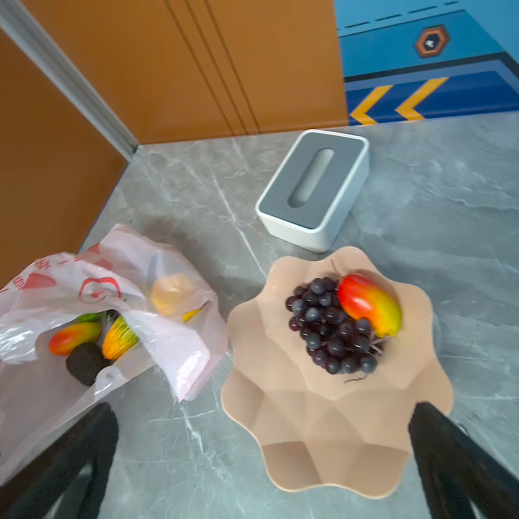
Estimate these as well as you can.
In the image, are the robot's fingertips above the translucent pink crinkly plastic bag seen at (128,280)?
No.

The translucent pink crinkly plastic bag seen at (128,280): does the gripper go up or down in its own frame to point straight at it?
Shift down.

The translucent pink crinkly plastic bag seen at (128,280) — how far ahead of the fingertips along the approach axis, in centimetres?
30.8 centimetres from the fingertips.

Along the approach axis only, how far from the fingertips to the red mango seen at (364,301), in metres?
I'd say 0.213 metres.

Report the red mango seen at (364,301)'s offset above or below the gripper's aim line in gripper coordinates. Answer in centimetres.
Move 10.7 centimetres down.

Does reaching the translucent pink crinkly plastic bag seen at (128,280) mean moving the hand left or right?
Easy: left.

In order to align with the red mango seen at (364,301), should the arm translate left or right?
From what I can see, right.

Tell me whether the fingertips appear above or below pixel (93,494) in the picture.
The fingertips appear above pixel (93,494) in the picture.

